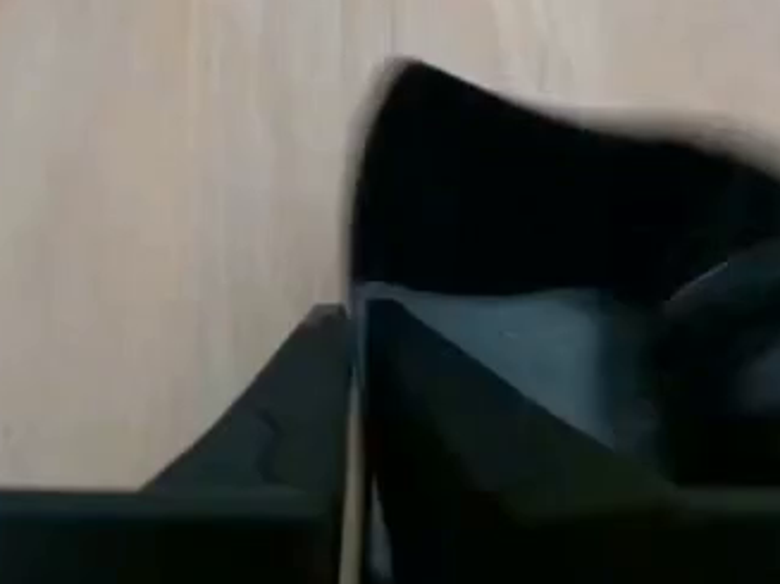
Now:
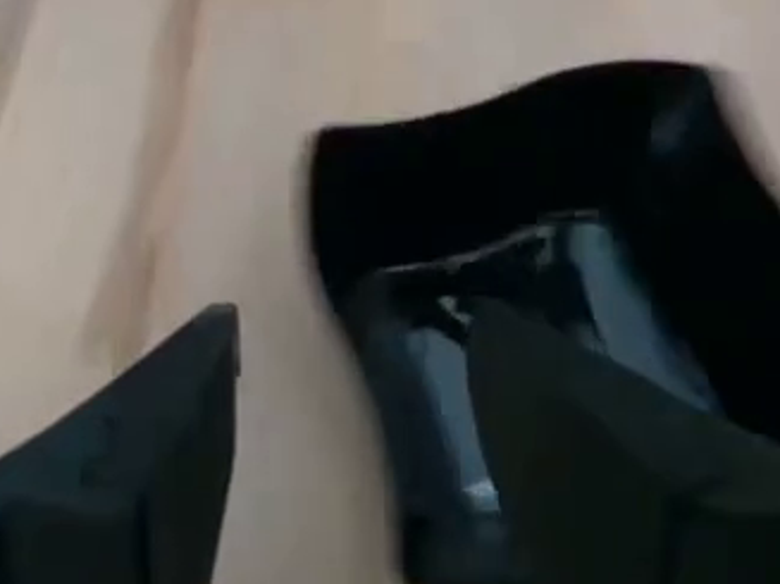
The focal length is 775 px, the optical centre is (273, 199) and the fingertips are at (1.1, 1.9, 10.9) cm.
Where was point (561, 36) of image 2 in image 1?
[400, 12]
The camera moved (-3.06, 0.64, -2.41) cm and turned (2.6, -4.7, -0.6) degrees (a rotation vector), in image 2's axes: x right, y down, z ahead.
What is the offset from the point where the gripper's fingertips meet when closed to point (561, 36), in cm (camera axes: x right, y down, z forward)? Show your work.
Match in image 1: (400, 12)
Lens distortion: small
With the camera's turn undone = (400, 12) rotated by (-2.6, 4.7, 0.6) degrees = (467, 48)
Shift in x = 467 - 561 = -94 px
Pixels from centre = 467 - 273 = 194 px
Depth = (focal length × move right - pixels from centre × move ahead) / shift = (775 × (-3.06) - 194 × (-2.41)) / (-94) = (-2371.5 - (-467.54)) / (-94) = -1903.96 / (-94) = 20.3 cm
Right of the camera = (x - centre x) × depth / focal length = (561 - 273) × 20.3 / 775 = 7.5 cm
Down from the camera = (y - centre y) × depth / focal length = (36 - 199) × 20.3 / 775 = -4.3 cm
From the fingertips = (right, down, depth) - fingertips = (7.5, -4.3, 20.3) - (1.1, 1.9, 10.9) = (6.4, -6.2, 9.4) cm
Between the fingers? no
